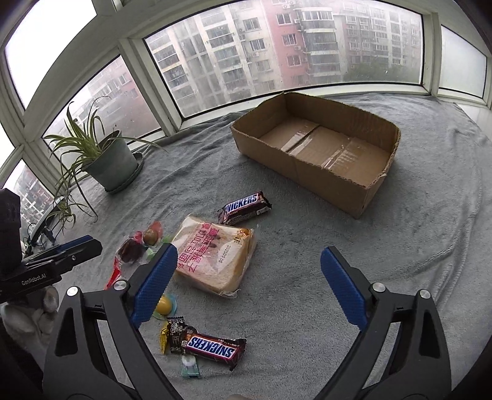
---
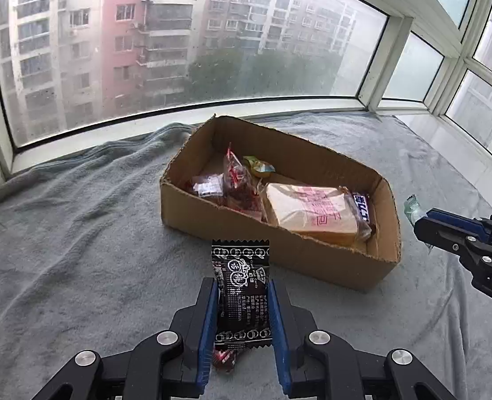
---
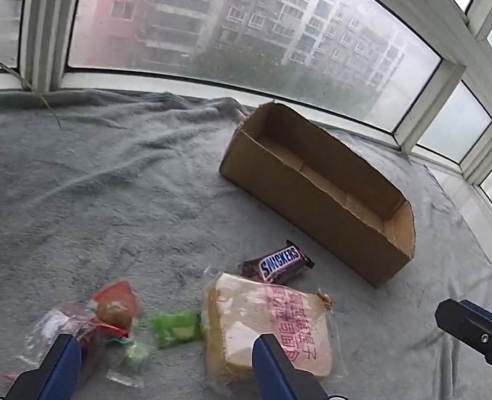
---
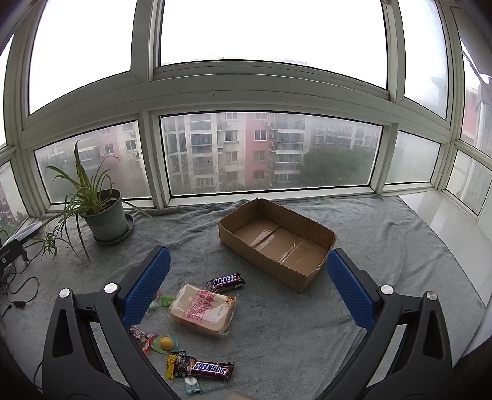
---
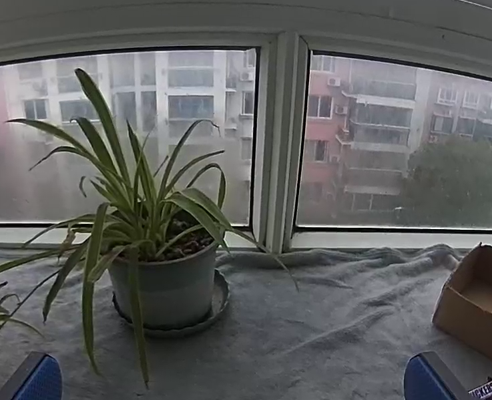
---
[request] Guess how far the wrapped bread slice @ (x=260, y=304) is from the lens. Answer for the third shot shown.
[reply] 0.239 m.
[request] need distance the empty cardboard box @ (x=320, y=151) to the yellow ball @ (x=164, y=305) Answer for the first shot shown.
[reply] ~0.334 m
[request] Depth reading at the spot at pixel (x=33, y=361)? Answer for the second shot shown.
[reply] 0.148 m.
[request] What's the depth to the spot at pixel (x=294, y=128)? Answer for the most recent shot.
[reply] I'd estimate 0.541 m.
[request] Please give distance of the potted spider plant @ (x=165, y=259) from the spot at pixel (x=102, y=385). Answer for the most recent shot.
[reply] Approximately 0.156 m.
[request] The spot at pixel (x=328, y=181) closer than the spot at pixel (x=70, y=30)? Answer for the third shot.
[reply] no
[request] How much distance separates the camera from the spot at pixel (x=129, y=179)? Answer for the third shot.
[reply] Maybe 0.320 m.
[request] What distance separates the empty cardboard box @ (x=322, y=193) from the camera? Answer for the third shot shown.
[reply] Somewhere near 0.350 m.
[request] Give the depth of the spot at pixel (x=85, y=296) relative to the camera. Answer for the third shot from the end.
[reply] 0.215 m from the camera.
